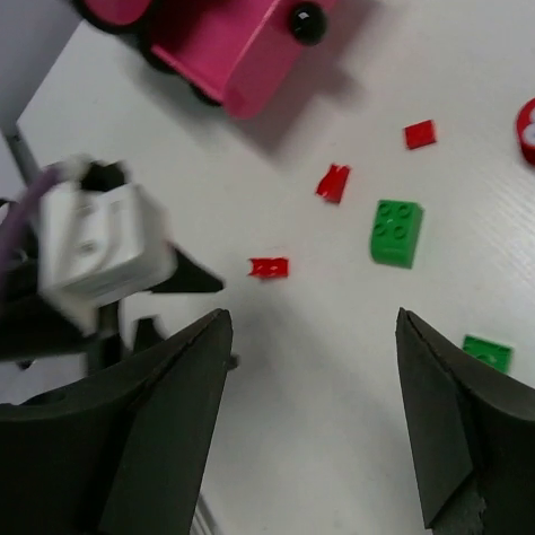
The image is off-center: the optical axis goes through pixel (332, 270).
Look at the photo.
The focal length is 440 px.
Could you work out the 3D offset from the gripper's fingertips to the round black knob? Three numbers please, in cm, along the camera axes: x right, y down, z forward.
-1.2, -20.0, 17.5
